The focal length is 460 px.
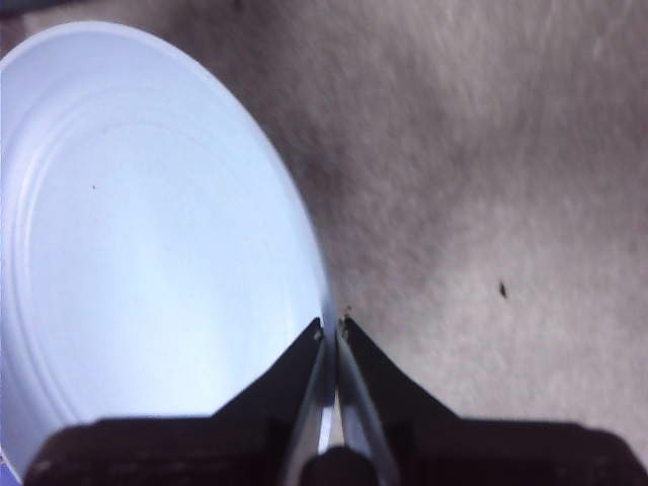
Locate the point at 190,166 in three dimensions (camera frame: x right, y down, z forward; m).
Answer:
(-0.052, -0.027, 0.167)

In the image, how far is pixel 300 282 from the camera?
156 mm

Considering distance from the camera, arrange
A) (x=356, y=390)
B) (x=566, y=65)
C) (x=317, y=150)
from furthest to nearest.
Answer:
(x=317, y=150) → (x=566, y=65) → (x=356, y=390)

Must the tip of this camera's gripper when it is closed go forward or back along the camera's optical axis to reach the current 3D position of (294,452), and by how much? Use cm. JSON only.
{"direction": "back", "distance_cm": 4.5}

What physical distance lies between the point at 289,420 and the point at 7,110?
0.182 metres

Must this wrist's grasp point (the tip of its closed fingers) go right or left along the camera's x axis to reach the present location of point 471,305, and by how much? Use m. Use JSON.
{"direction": "right", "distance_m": 0.053}

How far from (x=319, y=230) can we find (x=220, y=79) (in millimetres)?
85

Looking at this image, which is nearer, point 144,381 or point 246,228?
point 246,228

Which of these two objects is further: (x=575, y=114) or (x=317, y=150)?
(x=317, y=150)

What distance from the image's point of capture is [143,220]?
0.606 feet

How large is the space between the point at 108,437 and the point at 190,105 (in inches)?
4.99

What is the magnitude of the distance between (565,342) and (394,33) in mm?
131

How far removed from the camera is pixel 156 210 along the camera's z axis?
18.1 centimetres

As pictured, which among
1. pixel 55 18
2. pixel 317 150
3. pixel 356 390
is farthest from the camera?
pixel 55 18

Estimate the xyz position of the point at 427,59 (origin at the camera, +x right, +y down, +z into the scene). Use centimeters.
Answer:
(3.6, -6.9, 17.2)

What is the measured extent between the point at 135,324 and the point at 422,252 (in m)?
0.126

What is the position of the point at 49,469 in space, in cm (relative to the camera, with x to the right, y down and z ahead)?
(-3.3, 2.7, 5.3)

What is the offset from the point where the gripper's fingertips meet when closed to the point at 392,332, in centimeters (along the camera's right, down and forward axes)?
(2.5, 0.9, 7.0)

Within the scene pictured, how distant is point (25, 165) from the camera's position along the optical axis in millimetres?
197

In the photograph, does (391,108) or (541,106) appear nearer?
(541,106)

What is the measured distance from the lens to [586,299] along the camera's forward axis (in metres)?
0.160

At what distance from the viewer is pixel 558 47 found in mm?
153

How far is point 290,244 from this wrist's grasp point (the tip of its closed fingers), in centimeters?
4.6

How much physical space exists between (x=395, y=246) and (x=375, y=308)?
1.13 inches

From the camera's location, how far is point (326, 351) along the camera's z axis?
115 mm

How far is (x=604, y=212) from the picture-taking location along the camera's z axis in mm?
154

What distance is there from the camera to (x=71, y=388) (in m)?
0.214
